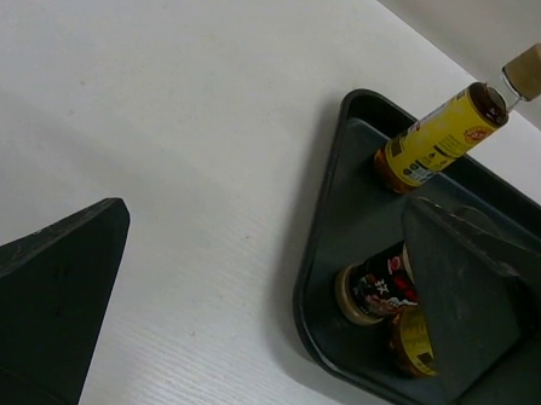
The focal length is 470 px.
Operator: How much more forward travel do the fingers need to be level with the yellow-labelled bottle located at column 473, row 114?
(A) 0.057 m
(B) 0.145 m
(C) 0.091 m
(D) 0.036 m
Robot: (B)
Operator: lateral offset of the black tray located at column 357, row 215 from the end effector's fingertips.
(A) 0.065 m left
(B) 0.065 m right
Robot: (B)
Operator: so is the yellow-labelled bottle located at column 473, row 114 left of the tool tip or what
(A) No
(B) Yes
Robot: (A)
Operator: At what distance from the camera does the black tray appear?
(A) 0.358 m
(B) 0.514 m
Robot: (A)
